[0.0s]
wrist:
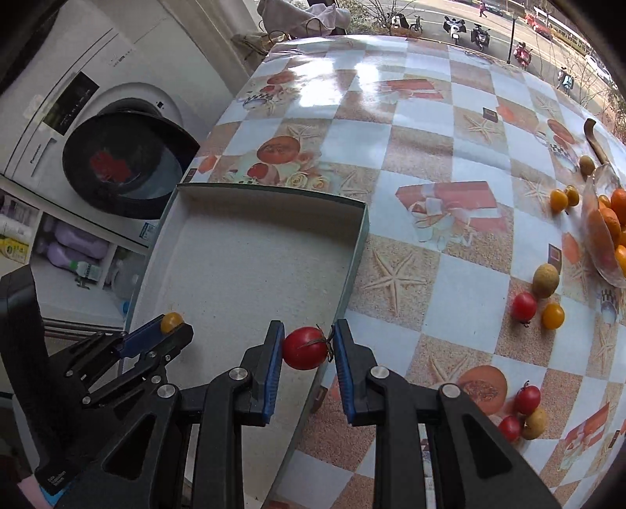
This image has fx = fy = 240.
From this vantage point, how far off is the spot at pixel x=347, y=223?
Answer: about 187 mm
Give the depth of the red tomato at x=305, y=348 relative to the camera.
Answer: about 109 mm
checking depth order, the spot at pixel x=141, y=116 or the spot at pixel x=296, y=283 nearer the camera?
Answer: the spot at pixel x=296, y=283
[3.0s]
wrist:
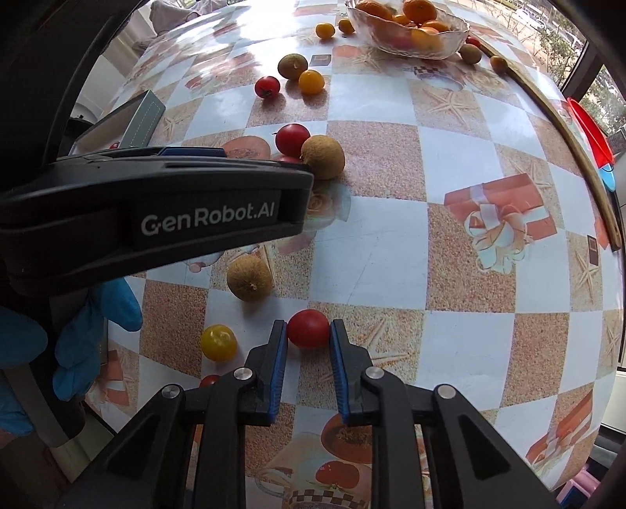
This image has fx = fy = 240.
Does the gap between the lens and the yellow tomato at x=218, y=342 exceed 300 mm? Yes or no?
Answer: no
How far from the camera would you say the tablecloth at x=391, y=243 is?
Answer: about 130 mm
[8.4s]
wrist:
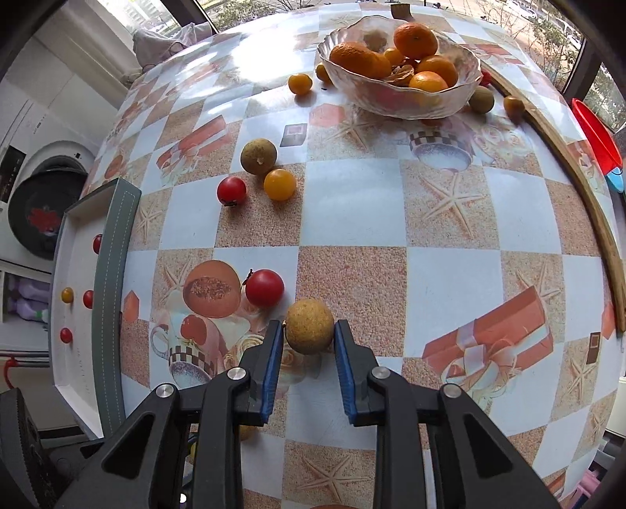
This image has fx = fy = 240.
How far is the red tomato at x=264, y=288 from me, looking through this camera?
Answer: about 133 mm
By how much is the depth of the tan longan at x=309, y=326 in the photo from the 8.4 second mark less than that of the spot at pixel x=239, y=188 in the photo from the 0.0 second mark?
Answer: 95 mm
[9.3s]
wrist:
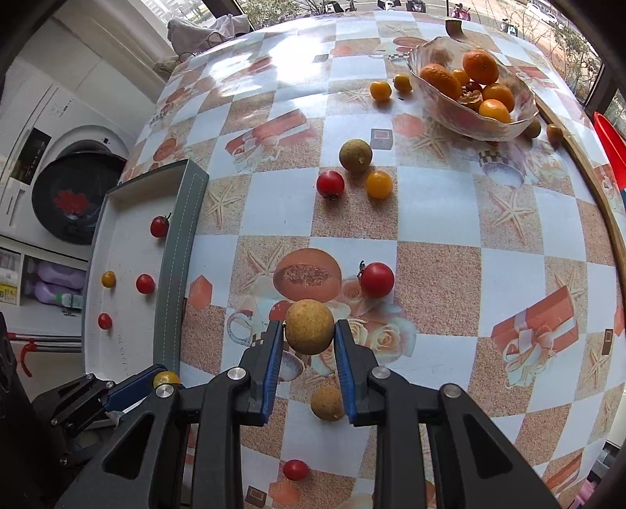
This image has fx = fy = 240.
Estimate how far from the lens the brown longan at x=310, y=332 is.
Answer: about 109 mm
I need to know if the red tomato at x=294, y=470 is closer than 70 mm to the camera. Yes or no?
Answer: no
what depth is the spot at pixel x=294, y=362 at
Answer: about 171 mm
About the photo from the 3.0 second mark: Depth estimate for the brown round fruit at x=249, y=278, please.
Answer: about 121 mm
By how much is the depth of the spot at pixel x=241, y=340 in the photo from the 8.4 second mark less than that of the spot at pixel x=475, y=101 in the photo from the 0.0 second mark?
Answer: 36 mm
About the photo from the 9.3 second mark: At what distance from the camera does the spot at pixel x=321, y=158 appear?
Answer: about 197 mm
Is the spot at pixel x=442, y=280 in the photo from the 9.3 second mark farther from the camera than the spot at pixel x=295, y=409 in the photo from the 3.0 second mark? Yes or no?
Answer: yes
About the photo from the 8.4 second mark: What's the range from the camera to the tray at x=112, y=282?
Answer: about 180 mm
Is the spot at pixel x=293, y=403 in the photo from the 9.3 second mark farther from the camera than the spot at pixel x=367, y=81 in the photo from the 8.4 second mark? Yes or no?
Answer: yes
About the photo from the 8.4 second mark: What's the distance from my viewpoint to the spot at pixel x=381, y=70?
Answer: about 135 mm
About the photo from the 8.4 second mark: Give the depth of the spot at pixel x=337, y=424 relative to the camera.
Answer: about 123 mm
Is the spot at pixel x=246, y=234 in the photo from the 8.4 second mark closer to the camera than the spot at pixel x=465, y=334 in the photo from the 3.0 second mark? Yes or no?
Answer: no
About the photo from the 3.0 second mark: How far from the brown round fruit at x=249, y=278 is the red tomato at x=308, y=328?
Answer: about 39 mm
